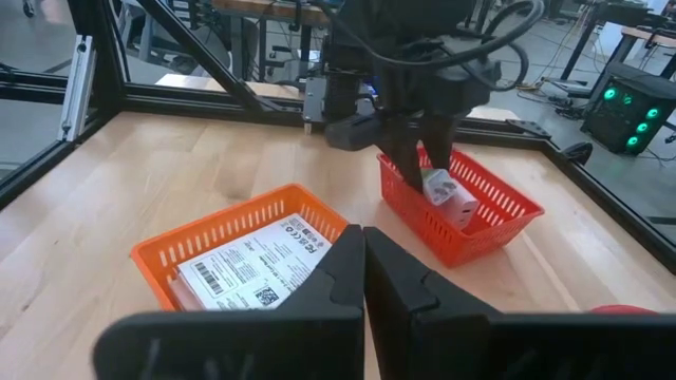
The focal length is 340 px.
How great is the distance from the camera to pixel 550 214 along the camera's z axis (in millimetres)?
452

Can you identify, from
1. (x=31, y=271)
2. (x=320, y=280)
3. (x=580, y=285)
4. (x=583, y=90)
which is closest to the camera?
(x=320, y=280)

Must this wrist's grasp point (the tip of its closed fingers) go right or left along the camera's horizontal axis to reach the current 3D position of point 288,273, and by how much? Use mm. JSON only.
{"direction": "left", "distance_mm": 48}

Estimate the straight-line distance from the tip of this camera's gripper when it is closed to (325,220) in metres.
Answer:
0.200

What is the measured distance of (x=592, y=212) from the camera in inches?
18.41

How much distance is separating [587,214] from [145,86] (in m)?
0.693

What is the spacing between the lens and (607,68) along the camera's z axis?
3181 mm

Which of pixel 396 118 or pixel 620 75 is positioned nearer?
pixel 396 118

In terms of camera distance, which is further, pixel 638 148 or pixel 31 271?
pixel 638 148

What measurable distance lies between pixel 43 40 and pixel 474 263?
378.3cm

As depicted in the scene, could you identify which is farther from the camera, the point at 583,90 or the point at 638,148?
the point at 583,90

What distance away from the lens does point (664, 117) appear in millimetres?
2689

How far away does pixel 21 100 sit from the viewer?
509 mm

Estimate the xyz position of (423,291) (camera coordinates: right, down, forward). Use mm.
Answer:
(17, 20, 66)

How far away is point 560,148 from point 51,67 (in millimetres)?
3125

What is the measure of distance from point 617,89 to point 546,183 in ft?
11.080

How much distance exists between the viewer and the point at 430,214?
35.0cm

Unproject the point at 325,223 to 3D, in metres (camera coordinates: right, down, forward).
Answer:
(-0.010, 0.031, 0.308)

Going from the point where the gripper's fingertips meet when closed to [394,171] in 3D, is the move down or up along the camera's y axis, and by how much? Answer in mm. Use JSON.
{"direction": "up", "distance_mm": 38}

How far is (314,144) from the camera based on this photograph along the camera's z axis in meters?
0.527

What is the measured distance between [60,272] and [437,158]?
1.198ft

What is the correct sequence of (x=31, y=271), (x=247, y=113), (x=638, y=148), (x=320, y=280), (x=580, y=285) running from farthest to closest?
(x=638, y=148), (x=247, y=113), (x=580, y=285), (x=31, y=271), (x=320, y=280)

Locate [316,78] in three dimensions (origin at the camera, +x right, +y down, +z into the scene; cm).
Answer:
(-3.7, -20.0, 62.4)

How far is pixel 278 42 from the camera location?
316.5 centimetres

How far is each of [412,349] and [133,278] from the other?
295 millimetres

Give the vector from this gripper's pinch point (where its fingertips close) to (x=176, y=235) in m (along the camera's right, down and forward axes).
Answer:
(-0.133, 0.018, 0.154)

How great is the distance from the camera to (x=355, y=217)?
39.4cm
